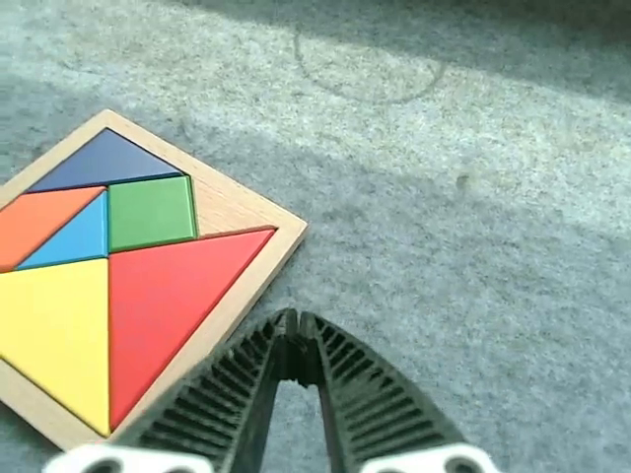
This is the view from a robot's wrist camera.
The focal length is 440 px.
Compute the norm of the vector from the surface at (368, 271) to the surface at (524, 342).
Answer: approx. 0.071 metres
the depth at the surface at (524, 342)?
Answer: approx. 0.186 metres
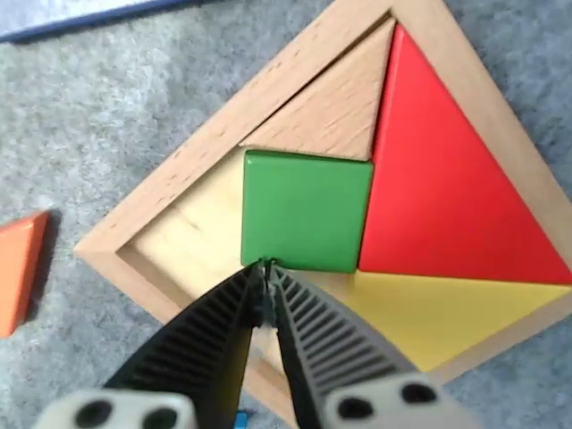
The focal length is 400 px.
Compute the norm of the vector from the surface at (268, 391) to the surface at (21, 94).
Answer: approx. 0.123 metres
the depth at the surface at (169, 43)?
Answer: approx. 0.106 metres
